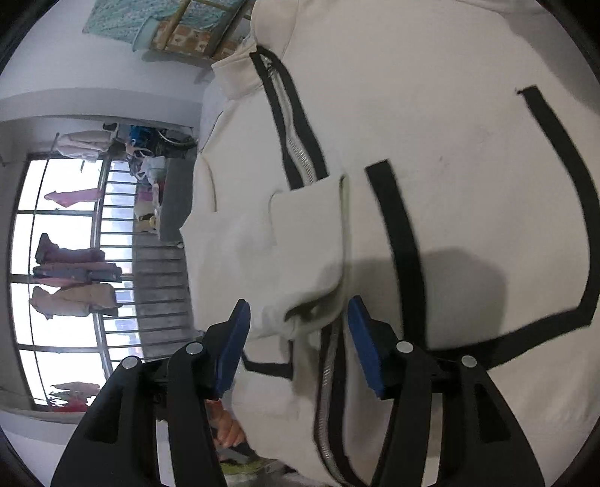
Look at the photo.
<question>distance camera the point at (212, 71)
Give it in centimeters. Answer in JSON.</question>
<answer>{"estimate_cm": 135.1}</answer>
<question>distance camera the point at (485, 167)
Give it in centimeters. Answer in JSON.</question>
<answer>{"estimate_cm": 6.1}</answer>
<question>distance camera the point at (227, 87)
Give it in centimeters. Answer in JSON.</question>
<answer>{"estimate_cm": 25.5}</answer>
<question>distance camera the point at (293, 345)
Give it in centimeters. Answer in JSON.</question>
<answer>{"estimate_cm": 16.2}</answer>
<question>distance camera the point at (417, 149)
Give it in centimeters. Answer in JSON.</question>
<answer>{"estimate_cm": 8.7}</answer>
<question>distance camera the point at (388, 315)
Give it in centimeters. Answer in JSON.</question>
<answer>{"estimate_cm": 9.9}</answer>
